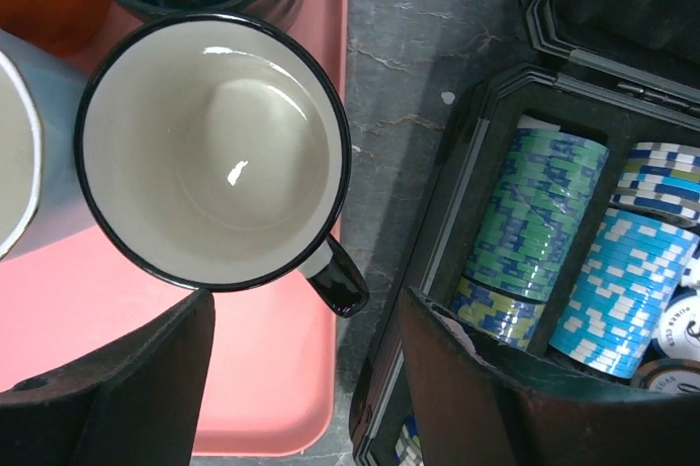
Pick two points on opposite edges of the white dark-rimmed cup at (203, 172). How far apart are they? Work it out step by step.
Physical size ≈ 8.6 cm
Edges: (82, 187), (350, 155)
Size in pixels = √((350 − 82)² + (187 − 155)²) = 270 px
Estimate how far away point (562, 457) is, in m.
0.055
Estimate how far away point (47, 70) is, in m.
0.138
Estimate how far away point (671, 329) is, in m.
0.196
